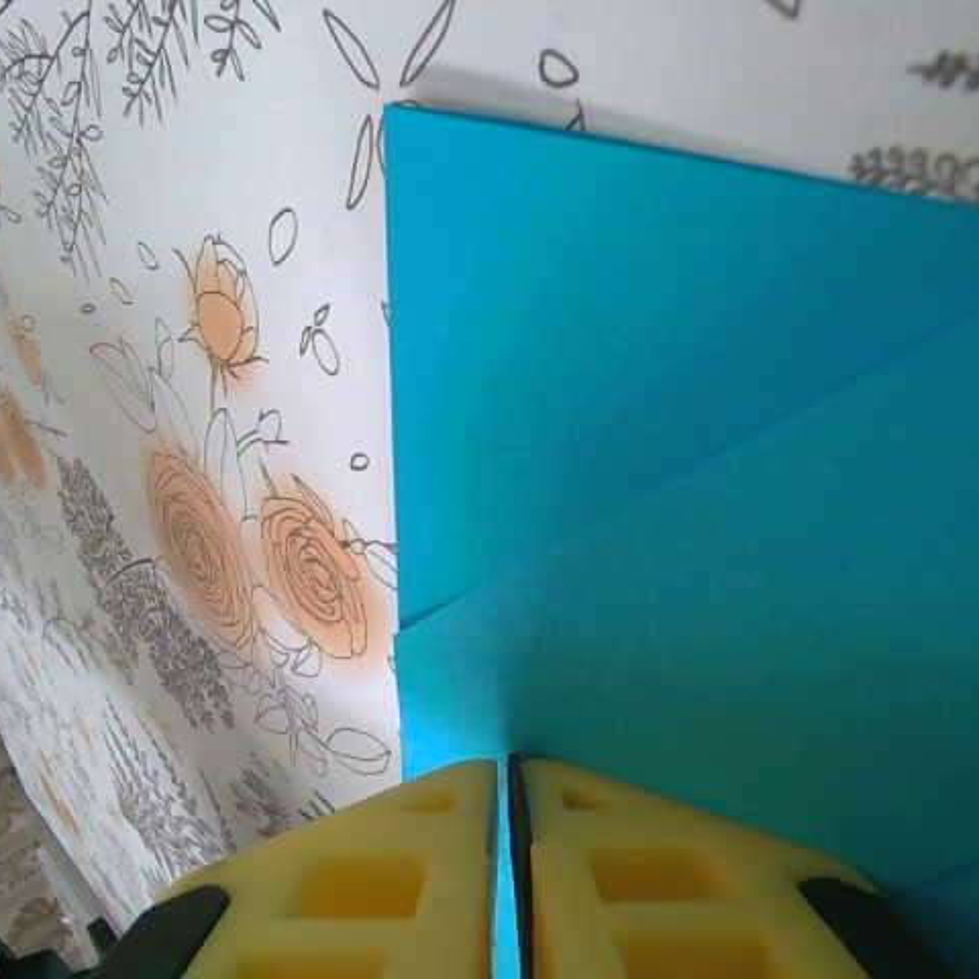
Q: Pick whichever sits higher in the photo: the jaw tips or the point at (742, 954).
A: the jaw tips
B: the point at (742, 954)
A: A: the jaw tips
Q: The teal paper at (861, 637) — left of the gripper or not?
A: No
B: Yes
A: A: No
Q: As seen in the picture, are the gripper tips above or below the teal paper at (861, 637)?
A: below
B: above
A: A: below
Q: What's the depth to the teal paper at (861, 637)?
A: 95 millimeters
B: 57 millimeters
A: B: 57 millimeters
